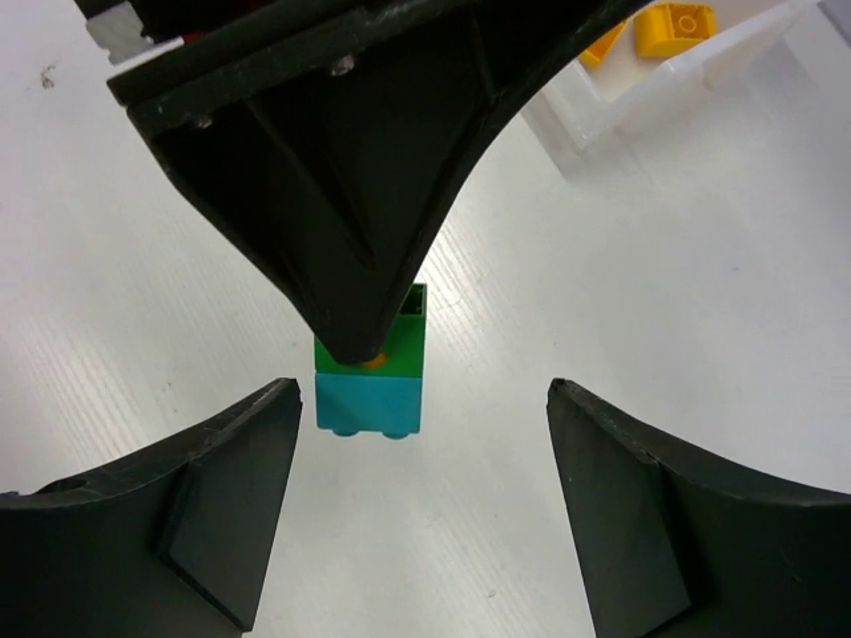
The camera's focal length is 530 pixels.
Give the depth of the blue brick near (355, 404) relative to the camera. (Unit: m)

About 0.16 metres.

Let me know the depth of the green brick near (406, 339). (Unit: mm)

About 150 millimetres.

